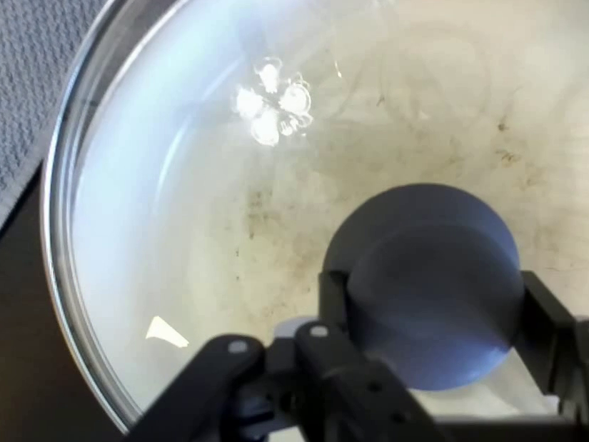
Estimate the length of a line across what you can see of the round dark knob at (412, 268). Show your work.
Physical size ≈ 6.3 cm
Endpoints: (348, 217), (511, 346)
Size in the image = √((511 - 348)² + (346 - 217)²) = 208 px
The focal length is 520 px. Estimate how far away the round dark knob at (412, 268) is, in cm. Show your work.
Distance from the camera = focal length × physical size / size in the image = 520 × 6.3 / 208 = 15.8 cm
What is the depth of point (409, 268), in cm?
15.0
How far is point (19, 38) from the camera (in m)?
0.25
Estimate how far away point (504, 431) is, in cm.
9.5
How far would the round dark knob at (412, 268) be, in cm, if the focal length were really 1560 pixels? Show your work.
Distance from the camera = focal length × physical size / size in the image = 1560 × 6.3 / 208 = 47.2 cm
